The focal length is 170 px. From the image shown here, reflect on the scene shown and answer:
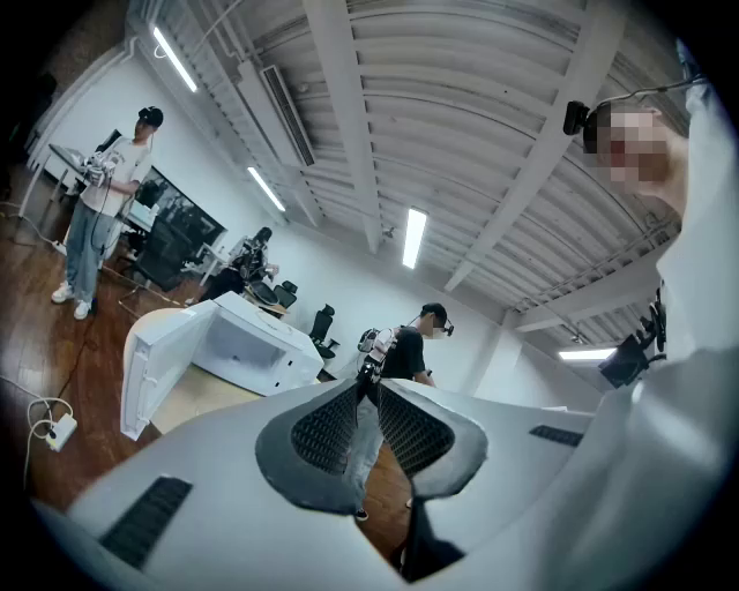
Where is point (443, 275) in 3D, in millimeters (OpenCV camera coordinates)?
(1501, -414, 3381)

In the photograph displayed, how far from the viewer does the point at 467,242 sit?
2320mm

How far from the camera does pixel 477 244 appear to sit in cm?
200.4

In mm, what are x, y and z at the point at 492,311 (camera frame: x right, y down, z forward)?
(2450, 312, 3074)

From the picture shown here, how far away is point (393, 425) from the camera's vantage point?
9.0cm

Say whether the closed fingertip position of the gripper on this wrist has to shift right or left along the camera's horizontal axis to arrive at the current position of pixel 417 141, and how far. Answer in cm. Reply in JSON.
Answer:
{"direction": "right", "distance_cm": 47.6}

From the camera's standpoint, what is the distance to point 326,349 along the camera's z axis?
10.014 feet

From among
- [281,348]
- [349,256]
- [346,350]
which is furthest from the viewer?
[349,256]

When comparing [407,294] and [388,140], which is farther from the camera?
[407,294]

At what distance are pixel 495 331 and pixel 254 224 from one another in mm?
6228

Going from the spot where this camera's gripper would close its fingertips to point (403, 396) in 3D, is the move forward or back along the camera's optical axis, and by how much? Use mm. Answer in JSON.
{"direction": "back", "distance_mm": 26}

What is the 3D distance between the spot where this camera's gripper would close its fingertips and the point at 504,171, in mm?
2042

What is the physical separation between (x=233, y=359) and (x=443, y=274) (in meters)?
3.55

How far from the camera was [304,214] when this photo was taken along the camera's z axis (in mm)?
4241

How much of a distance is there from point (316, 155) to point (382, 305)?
288.8 cm

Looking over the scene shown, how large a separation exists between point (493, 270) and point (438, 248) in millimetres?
981

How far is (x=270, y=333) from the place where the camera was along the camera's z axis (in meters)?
0.56

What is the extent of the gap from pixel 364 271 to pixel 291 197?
2.51 metres

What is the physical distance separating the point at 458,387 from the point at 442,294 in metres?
1.79

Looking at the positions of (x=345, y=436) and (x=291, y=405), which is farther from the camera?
(x=345, y=436)

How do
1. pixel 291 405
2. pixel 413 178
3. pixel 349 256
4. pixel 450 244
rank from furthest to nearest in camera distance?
pixel 349 256
pixel 450 244
pixel 413 178
pixel 291 405

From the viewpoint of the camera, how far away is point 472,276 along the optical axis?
2.91 metres

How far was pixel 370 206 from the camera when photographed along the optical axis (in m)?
2.52

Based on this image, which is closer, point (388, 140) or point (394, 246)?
point (388, 140)

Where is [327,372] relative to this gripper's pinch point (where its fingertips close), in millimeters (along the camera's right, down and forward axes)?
(-844, 1447, 3083)

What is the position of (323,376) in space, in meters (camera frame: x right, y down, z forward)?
(-0.893, 1.573, 3.129)

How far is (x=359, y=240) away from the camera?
385.8 cm
